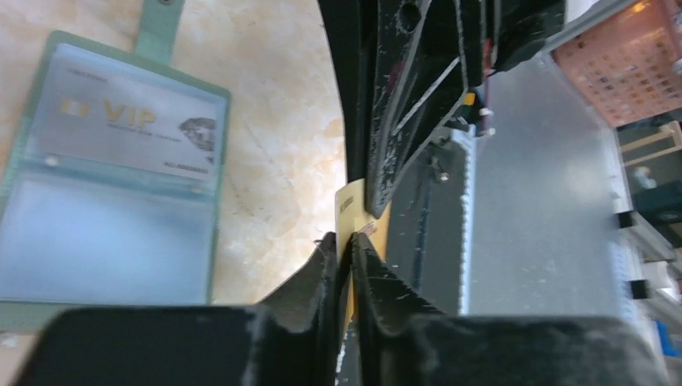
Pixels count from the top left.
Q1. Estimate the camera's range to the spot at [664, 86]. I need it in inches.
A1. 26.5 in

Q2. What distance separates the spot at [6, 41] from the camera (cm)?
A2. 19.9 cm

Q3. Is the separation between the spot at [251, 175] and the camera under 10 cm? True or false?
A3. false

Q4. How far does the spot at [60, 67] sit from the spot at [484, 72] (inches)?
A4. 8.9 in

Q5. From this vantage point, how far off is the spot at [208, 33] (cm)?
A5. 27.6 cm

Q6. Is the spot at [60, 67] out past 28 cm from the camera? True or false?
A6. false

